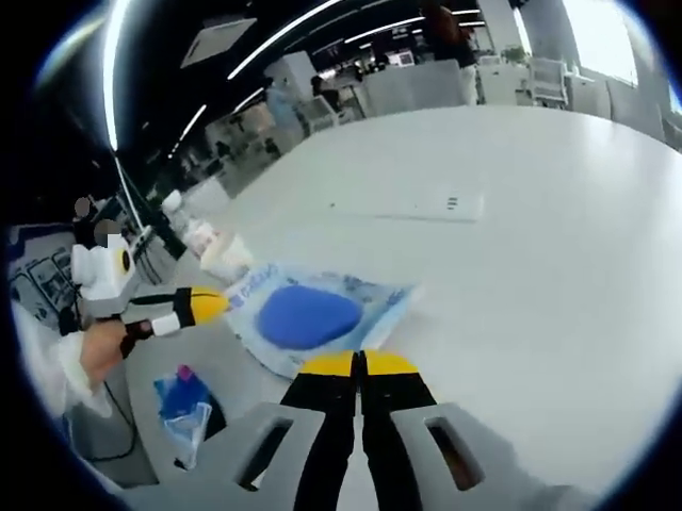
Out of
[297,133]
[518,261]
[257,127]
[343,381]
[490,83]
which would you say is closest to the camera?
[343,381]

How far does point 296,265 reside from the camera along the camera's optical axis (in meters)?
0.303

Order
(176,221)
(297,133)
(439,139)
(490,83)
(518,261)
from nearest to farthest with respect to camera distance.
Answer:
(518,261), (176,221), (439,139), (490,83), (297,133)

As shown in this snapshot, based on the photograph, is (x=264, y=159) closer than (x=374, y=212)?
No

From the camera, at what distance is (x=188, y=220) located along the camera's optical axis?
0.829 feet

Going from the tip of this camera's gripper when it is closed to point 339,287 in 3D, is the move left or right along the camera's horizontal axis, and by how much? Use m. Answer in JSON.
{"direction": "left", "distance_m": 0.026}

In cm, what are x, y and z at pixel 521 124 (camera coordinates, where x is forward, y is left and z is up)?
(37.8, -41.5, 31.0)

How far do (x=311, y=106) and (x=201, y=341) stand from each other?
299.7 cm

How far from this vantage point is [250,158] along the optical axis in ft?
14.541

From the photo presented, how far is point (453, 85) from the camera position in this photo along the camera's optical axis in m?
0.702

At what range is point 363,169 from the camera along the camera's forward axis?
0.442 metres

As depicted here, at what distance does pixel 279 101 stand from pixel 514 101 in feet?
11.016

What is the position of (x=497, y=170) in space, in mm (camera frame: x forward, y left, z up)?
(287, -224, 122)

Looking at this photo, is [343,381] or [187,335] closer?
[343,381]

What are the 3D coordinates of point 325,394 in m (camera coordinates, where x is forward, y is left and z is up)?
(0.068, 0.010, -0.052)

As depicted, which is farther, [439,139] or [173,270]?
[173,270]

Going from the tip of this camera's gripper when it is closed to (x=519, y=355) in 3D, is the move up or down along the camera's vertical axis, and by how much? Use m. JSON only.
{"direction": "down", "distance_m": 0.026}

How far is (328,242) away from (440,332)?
0.196 meters

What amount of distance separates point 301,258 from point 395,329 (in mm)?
176

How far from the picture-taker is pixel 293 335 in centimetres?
19.9

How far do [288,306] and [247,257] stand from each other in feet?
0.326

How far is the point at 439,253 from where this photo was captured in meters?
0.227

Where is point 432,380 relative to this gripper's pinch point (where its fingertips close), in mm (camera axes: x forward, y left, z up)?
(15, -48, -45)

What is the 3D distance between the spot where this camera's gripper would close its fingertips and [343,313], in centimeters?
7.6

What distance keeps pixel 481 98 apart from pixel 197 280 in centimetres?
301.0

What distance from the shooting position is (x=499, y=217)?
0.226 metres

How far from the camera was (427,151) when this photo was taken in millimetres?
406
